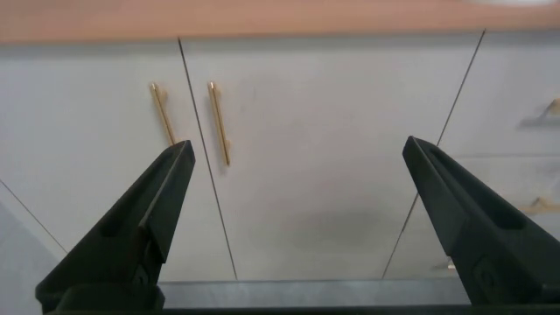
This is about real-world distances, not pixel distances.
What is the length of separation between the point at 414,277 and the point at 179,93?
763mm

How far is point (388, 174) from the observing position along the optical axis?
520 mm

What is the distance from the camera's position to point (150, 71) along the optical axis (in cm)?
38.3

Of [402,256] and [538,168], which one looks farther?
[402,256]

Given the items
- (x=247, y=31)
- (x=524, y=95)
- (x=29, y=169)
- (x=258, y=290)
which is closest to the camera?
(x=247, y=31)

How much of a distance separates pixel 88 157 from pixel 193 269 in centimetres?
40.5

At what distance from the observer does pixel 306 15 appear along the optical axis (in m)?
0.33

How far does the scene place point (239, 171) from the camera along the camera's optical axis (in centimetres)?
51.3

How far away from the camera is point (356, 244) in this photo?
0.67m

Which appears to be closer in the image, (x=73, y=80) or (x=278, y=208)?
(x=73, y=80)

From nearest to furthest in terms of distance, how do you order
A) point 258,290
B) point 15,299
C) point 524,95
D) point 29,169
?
point 524,95, point 29,169, point 15,299, point 258,290

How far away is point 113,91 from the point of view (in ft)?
1.32

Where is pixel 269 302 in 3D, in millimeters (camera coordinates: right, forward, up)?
(-26, 864, -427)

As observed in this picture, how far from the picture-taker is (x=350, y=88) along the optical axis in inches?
15.90

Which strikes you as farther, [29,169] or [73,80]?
[29,169]

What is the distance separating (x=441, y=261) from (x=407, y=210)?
0.822ft

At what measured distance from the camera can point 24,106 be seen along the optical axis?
0.42 meters

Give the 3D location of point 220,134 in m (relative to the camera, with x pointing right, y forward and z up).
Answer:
(-0.089, 0.442, 0.041)

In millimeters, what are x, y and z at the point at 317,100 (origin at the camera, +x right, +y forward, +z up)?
(56, 415, 88)

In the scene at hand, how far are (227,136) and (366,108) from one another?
0.22 m

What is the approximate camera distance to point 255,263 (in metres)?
0.73

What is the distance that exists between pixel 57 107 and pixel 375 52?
46.1cm

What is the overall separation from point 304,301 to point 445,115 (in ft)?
2.22
